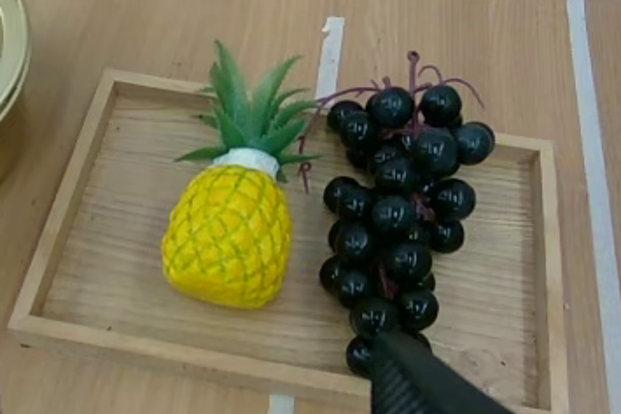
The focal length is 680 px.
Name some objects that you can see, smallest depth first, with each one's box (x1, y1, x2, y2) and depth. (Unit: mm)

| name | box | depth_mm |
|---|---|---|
| yellow toy pineapple | [161, 42, 315, 307] | 299 |
| black grape bunch | [320, 52, 495, 377] | 319 |

